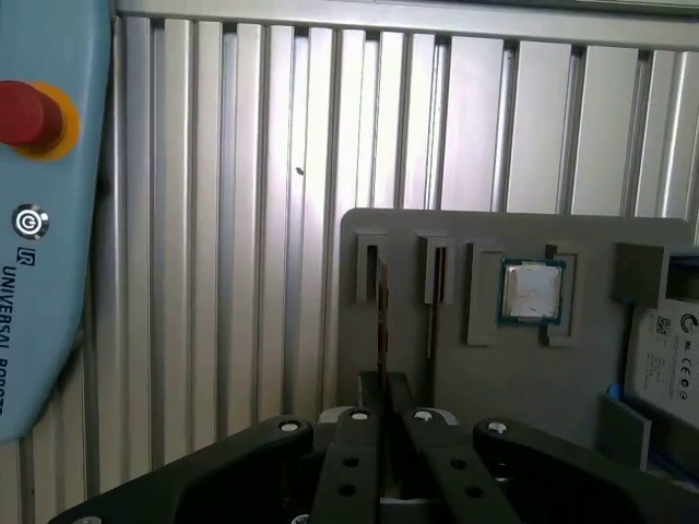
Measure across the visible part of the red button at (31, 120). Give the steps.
Physical size ≈ 2.6 cm
Opposite edges: (31, 85), (31, 145)
Size in the image = 145 − 85 = 60 px
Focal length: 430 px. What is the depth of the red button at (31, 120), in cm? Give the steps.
Depth = focal length × physical size ÷ size in the image = 430 × 2.6 ÷ 60 = 18.6 cm
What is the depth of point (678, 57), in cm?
24.8
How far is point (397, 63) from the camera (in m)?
0.243
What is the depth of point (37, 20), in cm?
20.3
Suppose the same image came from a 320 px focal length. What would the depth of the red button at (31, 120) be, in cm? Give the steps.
Depth = focal length × physical size ÷ size in the image = 320 × 2.6 ÷ 60 = 13.9 cm
